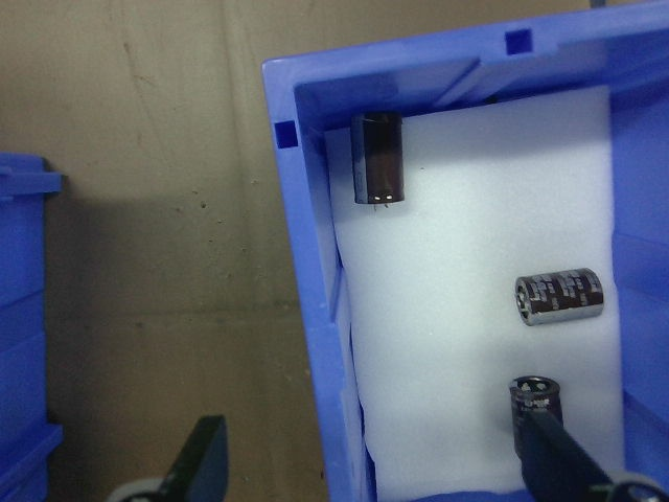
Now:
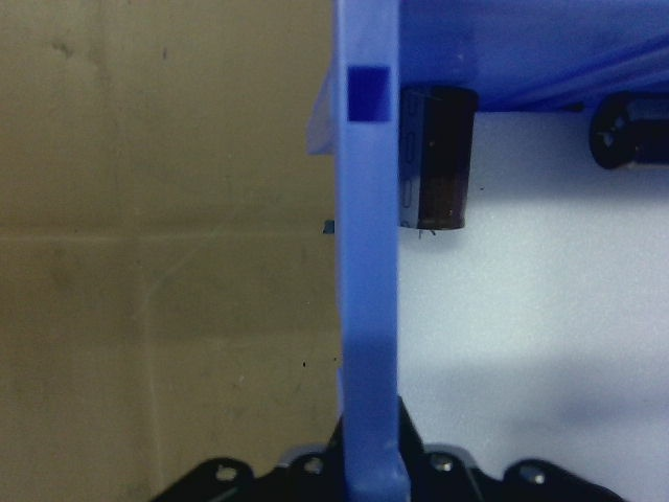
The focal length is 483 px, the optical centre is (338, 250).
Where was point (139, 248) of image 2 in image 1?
out of view
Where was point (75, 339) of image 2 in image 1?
out of view
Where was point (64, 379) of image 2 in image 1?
out of view
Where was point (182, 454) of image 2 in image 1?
out of view
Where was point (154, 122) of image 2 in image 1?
out of view
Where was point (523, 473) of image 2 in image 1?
on the gripper
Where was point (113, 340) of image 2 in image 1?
out of view
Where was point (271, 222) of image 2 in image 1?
out of view
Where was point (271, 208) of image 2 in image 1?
out of view
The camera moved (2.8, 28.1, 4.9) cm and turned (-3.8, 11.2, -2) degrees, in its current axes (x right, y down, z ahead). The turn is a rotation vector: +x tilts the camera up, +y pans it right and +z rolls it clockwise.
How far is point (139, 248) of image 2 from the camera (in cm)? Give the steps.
In image 1: out of view, so can't triangulate
Depth by eye: about 33.4 cm
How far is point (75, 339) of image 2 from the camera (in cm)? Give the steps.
In image 1: out of view, so can't triangulate
Depth by eye: about 34.3 cm
